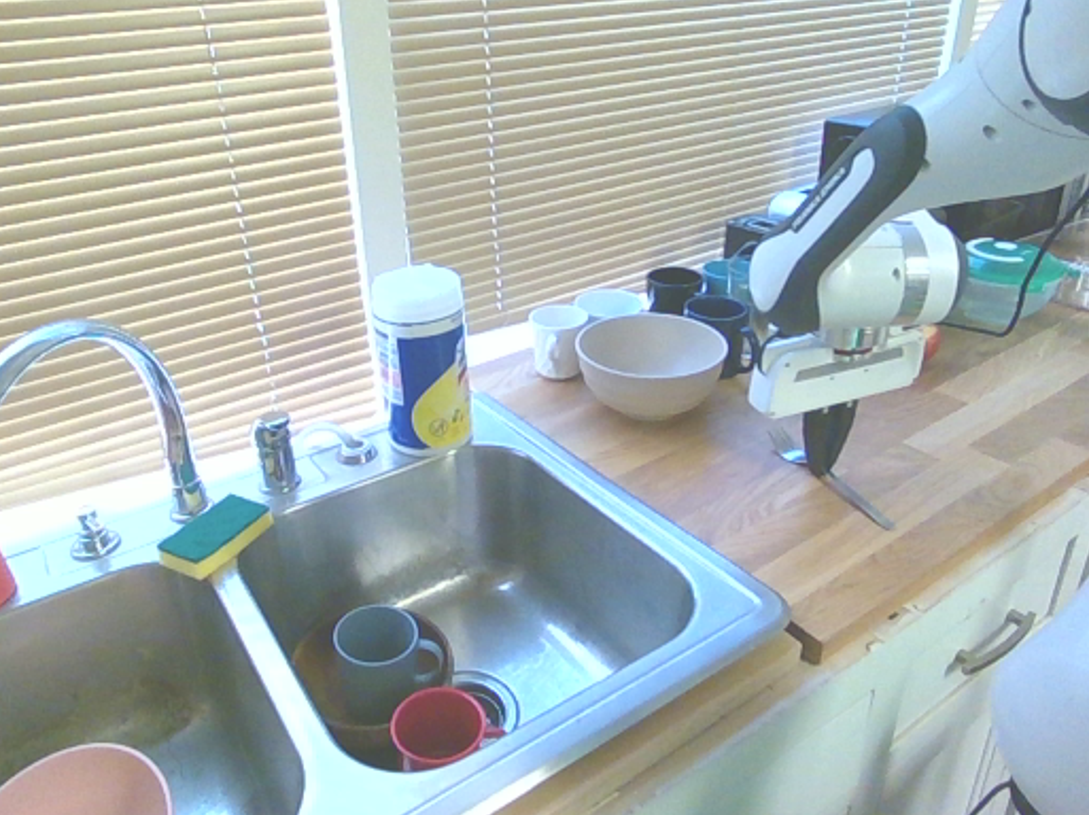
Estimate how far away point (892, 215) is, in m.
0.60
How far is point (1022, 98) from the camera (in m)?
0.50
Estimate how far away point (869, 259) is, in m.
0.70
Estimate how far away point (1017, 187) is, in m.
0.55
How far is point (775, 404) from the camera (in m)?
0.85
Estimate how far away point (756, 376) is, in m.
0.86
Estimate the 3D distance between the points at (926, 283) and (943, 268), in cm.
1.8
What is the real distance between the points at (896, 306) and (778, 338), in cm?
13.9
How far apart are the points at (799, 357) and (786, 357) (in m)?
0.01
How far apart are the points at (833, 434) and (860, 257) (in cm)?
28.6
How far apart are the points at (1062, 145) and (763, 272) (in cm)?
25.5
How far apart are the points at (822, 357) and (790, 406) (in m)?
0.06
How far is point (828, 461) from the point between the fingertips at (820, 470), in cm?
1.4
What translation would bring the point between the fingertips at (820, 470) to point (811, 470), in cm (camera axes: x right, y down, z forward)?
-1.3, -0.1, -0.9
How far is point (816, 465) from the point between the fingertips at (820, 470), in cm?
2.5
